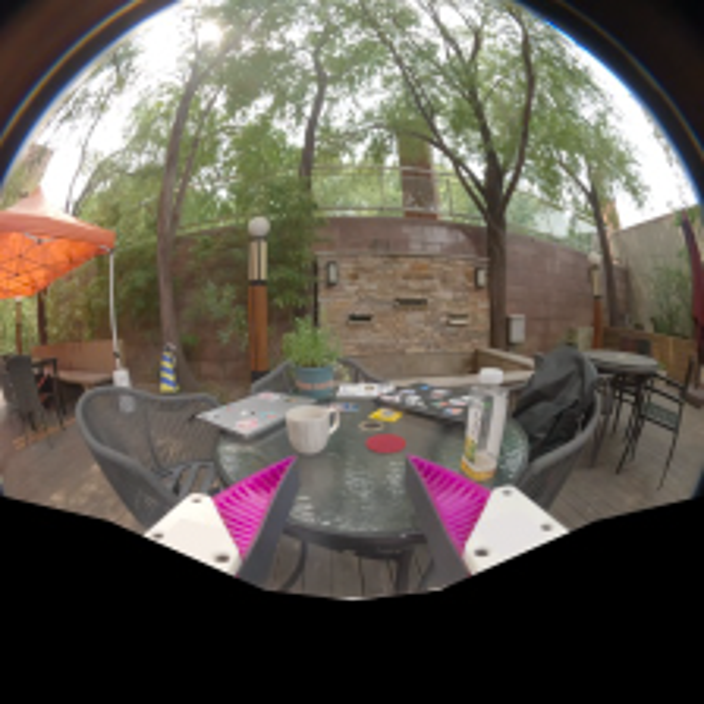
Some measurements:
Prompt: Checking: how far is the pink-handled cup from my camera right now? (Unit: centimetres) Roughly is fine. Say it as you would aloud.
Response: not in this picture

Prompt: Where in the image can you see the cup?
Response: (309, 425)

